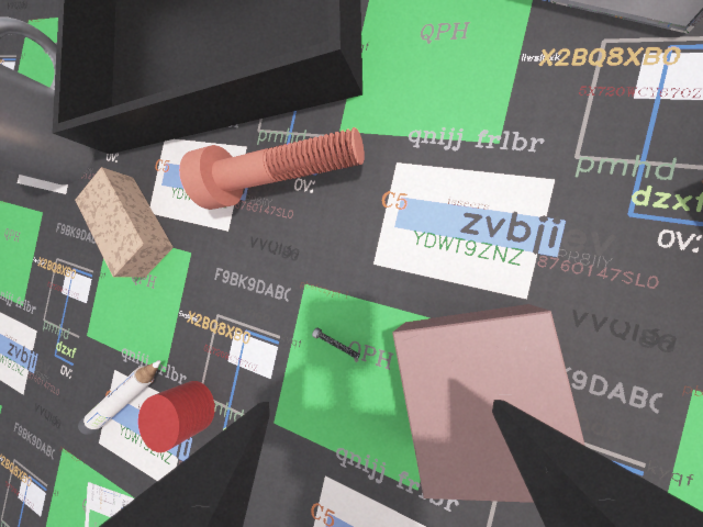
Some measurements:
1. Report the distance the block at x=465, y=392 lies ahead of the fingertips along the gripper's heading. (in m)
0.031 m
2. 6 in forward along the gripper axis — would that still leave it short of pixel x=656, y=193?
no
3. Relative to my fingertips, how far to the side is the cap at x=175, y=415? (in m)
0.113 m to the left
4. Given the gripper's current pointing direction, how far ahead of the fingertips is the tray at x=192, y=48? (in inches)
7.8 in
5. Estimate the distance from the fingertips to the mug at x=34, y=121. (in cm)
32.0 cm
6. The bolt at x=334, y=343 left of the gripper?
yes
